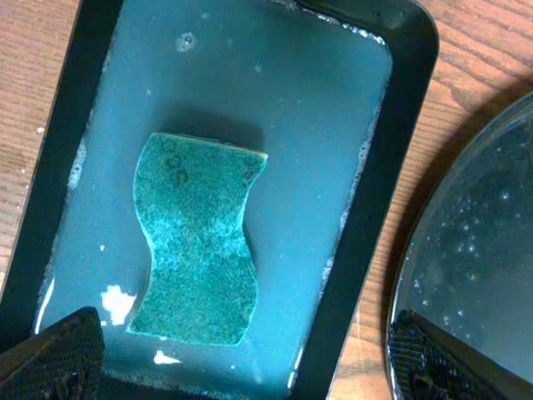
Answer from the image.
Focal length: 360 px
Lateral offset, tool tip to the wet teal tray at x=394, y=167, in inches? Right by 3.6 inches.
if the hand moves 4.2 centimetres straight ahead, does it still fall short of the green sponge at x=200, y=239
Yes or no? Yes.
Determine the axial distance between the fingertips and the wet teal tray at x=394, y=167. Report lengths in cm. About 13.7 centimetres.
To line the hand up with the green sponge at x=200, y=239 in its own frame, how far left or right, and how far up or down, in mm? Left by 25 millimetres, down by 35 millimetres.
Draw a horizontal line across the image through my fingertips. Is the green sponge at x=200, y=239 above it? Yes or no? Yes.
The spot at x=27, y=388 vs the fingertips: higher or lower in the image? Lower.
